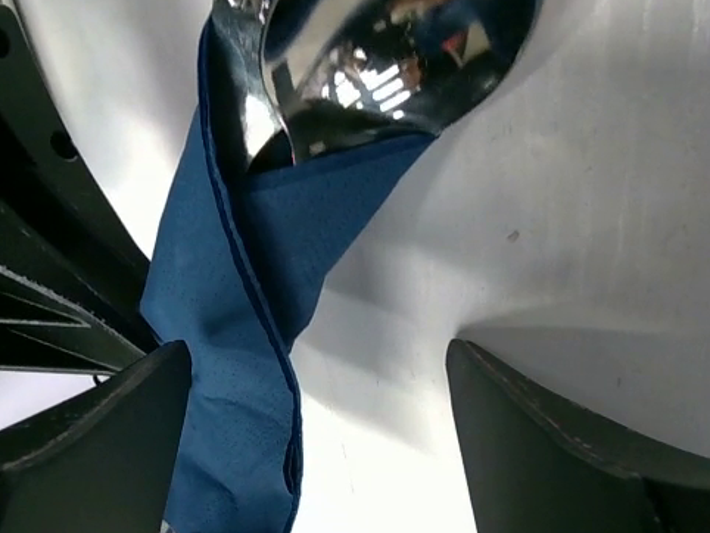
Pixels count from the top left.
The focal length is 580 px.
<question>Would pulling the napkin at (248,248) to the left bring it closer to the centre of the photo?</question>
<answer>no</answer>
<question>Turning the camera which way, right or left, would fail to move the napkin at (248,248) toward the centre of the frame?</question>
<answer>right</answer>
